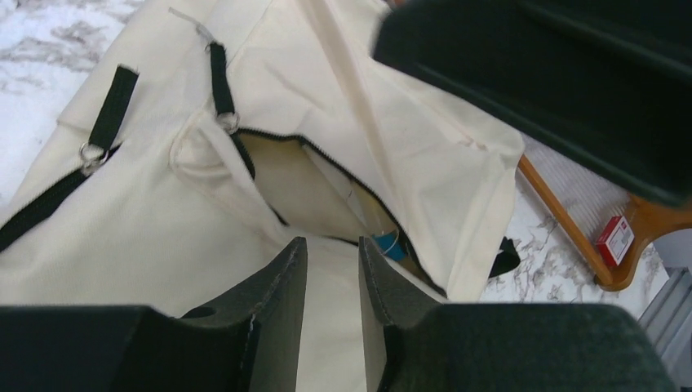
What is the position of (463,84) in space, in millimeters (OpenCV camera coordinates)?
(29, -30, 90)

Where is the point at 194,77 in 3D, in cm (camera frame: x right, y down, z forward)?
(-8.9, -7.0, 20.1)

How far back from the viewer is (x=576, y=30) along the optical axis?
0.072 meters

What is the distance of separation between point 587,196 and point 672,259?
0.811 feet

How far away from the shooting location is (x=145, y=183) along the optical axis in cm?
18.1

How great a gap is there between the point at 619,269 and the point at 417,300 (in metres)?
0.532

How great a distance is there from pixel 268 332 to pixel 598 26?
9.4 cm

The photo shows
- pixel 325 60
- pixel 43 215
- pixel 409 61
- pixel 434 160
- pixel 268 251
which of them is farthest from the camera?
pixel 434 160

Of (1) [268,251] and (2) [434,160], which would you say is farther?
(2) [434,160]

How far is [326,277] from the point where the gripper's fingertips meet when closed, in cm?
12.0

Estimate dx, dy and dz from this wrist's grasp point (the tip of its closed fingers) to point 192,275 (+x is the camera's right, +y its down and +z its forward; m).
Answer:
(-0.079, 0.023, 0.046)

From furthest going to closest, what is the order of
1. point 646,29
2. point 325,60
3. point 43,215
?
point 325,60 > point 43,215 > point 646,29

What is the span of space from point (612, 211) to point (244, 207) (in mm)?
575

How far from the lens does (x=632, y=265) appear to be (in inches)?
18.49

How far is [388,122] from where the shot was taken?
0.897 ft

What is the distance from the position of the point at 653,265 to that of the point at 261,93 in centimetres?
68.1

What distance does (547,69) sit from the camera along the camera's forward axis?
80 mm

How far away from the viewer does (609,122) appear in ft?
0.261

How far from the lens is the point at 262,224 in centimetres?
21.4

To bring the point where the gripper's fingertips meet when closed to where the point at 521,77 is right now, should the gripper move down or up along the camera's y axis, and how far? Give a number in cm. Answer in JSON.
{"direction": "up", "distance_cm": 4.8}

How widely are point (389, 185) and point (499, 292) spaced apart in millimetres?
241

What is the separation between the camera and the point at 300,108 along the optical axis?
0.747 ft

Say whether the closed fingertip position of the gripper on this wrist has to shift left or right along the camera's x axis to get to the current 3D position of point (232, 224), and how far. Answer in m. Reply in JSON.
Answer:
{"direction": "left", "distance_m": 0.061}

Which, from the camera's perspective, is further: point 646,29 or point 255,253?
point 255,253

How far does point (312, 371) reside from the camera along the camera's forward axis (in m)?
0.241

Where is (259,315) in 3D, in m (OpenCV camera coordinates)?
(-0.018, 0.024, 0.072)

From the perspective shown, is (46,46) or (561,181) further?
(561,181)
